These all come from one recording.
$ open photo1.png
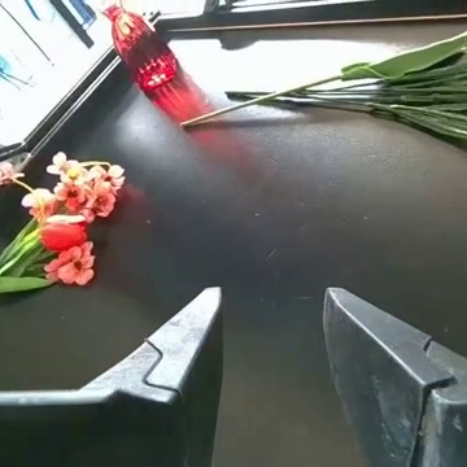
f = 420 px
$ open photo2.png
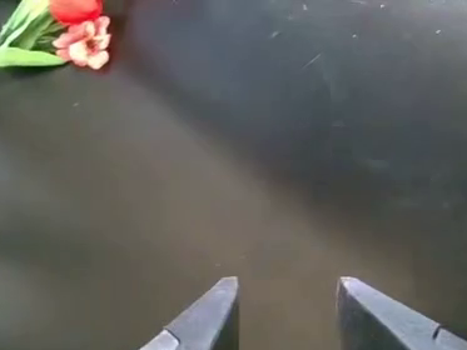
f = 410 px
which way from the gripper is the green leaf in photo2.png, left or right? left
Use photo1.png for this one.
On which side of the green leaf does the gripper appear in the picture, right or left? left
